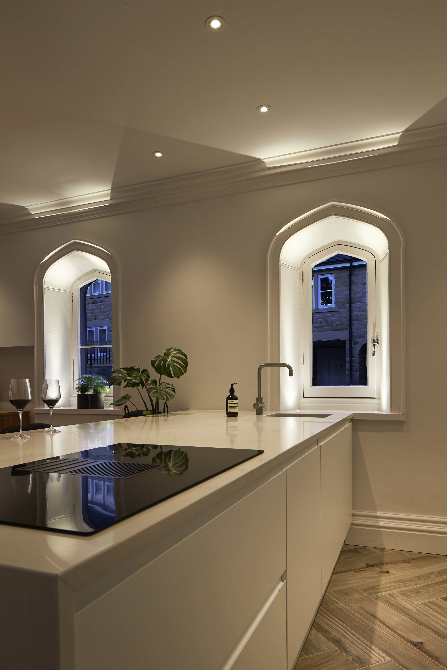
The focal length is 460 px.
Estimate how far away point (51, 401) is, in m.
1.77
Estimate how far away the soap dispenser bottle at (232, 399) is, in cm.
271.5
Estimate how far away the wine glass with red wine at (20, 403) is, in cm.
159.5
